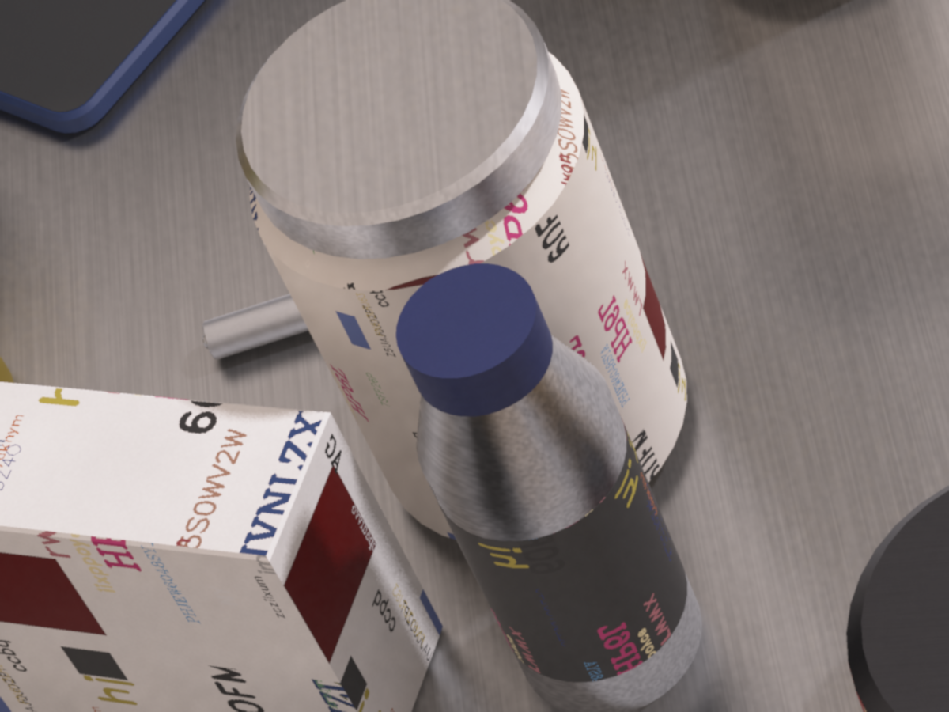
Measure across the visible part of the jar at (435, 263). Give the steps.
True size ≈ 7.6 cm
Endpoints: (301, 315), (618, 194)
Size in the image = √((618 − 301)² + (315 − 194)²) = 339 px
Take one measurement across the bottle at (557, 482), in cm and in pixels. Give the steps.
True size ≈ 4.3 cm
Endpoints: (451, 528), (634, 450)
Size in the image = √((634 − 451)² + (528 − 450)²) = 199 px
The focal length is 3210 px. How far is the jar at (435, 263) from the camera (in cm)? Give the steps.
Distance = focal length × true size / size in the image = 3210 × 7.6 / 339 = 72.0 cm
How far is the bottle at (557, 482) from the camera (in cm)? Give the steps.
Distance = focal length × true size / size in the image = 3210 × 4.3 / 199 = 69.4 cm
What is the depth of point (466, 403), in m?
0.654
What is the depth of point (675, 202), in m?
0.823
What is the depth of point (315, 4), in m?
0.910
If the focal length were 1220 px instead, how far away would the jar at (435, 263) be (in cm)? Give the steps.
Distance = focal length × true size / size in the image = 1220 × 7.6 / 339 = 27.4 cm
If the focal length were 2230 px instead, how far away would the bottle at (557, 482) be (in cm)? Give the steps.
Distance = focal length × true size / size in the image = 2230 × 4.3 / 199 = 48.2 cm
